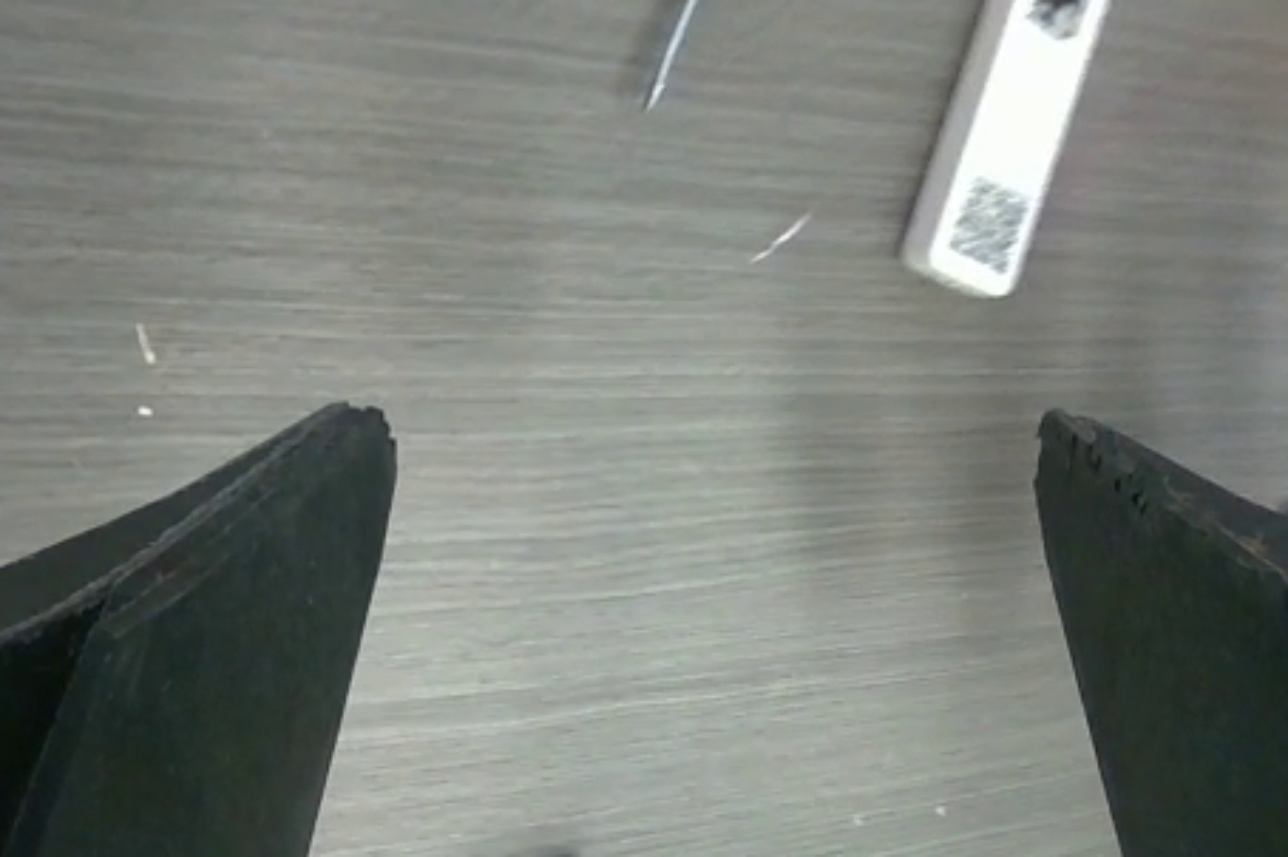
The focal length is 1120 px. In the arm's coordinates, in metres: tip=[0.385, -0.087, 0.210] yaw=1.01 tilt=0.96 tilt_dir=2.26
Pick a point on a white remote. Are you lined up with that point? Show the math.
White remote: pixel (991, 171)
Going straight down, the gripper lands at: (456, 364)
Error right in the image ≈ 0.168 m
Error up in the image ≈ 0.060 m
Image right, in the arm's axes = (cos(yaw), sin(yaw)) = (cos(1.01), sin(1.01)) = (0.532, 0.847)
Image up, in the arm's axes = (-sin(yaw), cos(yaw)) = (-0.847, 0.532)
Move = error right × image right + error up × image up = 0.168 × (0.532, 0.847) + 0.060 × (-0.847, 0.532) = (0.039, 0.174) m
New position = tip + move = (0.385, -0.087) + (0.039, 0.174) = (0.424, 0.087) m
Distance to move = √(0.039² + 0.174²) = 0.178 m
Lined up (within 0.02 m)? 0.178 ≥ 0.02, so no
